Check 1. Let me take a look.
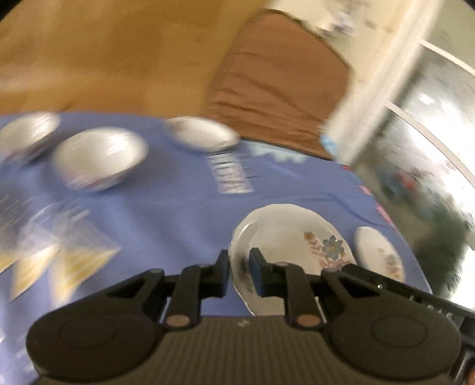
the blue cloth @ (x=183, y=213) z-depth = 22.7 centimetres
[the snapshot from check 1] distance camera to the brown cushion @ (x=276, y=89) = 47.3 centimetres
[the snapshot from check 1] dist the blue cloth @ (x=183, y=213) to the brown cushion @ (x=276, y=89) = 39.9 centimetres
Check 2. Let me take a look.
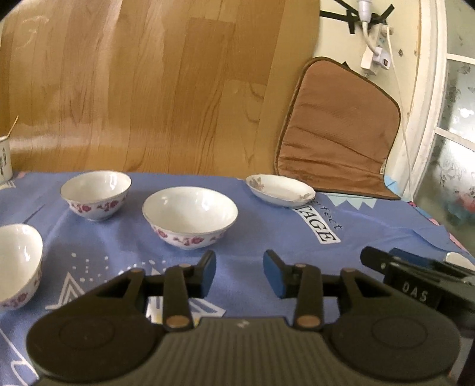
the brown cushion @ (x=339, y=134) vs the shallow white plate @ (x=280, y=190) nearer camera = the shallow white plate
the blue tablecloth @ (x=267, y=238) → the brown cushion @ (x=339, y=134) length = 37.2 centimetres
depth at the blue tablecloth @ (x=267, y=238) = 25.0 centimetres
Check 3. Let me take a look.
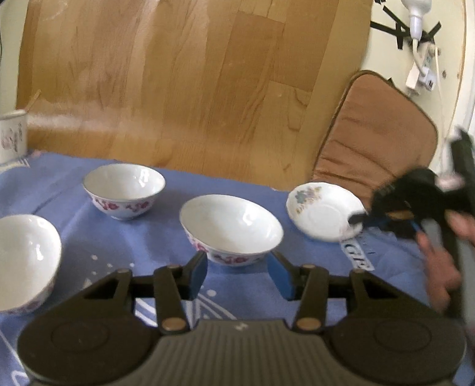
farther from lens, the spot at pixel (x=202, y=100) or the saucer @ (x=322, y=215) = the spot at pixel (x=202, y=100)
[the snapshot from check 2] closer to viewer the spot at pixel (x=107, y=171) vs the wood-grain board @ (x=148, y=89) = the spot at pixel (x=107, y=171)
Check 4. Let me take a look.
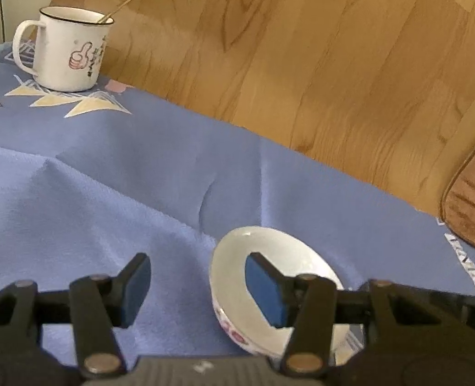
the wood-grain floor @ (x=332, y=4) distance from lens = 40.3 centimetres
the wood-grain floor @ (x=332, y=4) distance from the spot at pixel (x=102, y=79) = 32.7 centimetres
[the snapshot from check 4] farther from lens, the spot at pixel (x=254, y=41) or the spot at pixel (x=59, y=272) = the spot at pixel (x=254, y=41)
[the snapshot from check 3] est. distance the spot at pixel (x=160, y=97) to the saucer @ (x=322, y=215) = 34.6 centimetres
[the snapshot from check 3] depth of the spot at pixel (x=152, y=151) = 39.8 centimetres
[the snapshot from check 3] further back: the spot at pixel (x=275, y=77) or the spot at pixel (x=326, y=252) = the spot at pixel (x=275, y=77)
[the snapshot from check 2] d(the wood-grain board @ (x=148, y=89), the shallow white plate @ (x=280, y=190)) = 32.1 centimetres
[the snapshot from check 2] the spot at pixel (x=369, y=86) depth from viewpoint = 43.6 centimetres
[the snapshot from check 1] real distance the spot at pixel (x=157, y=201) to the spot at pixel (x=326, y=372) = 22.2 centimetres
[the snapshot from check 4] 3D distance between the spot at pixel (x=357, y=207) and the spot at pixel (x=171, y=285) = 26.4 centimetres
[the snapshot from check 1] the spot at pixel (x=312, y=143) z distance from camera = 61.5 centimetres
